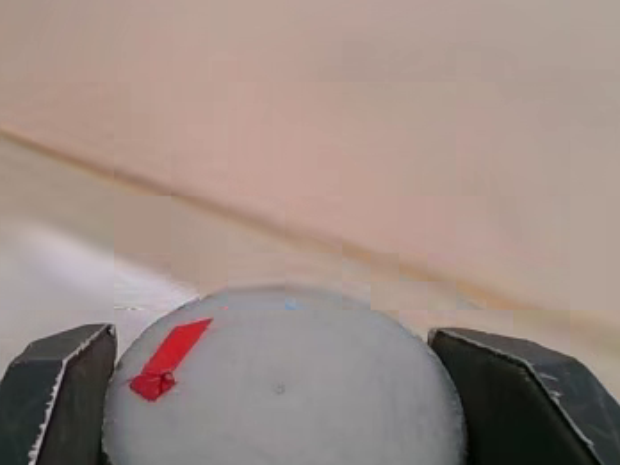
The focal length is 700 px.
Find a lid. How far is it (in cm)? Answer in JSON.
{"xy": [282, 439], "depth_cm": 8.4}
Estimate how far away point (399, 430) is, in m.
0.09
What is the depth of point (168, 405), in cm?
9.0
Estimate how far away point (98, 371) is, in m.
0.09
